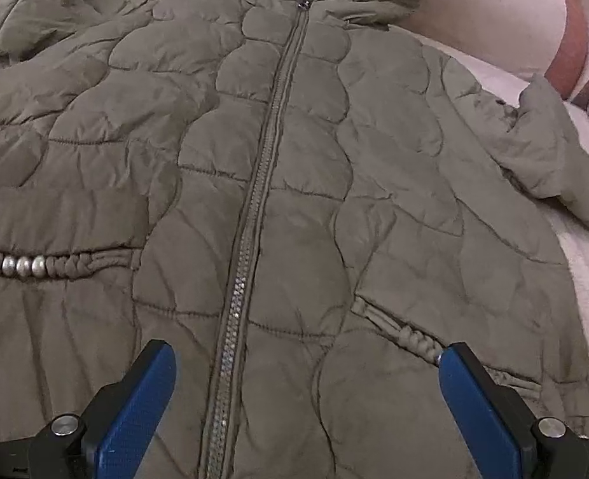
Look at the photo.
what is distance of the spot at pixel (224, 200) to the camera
23.7 centimetres
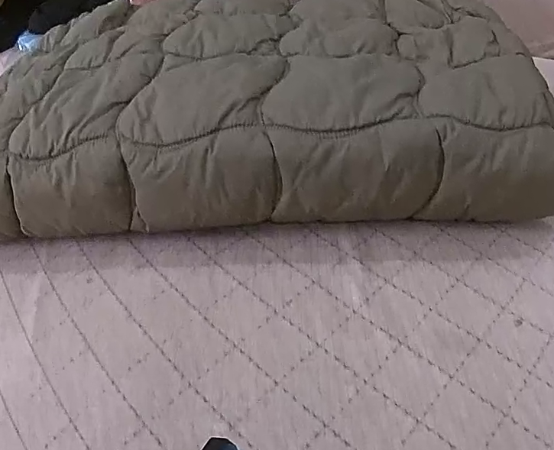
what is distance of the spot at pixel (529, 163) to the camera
26.7 centimetres
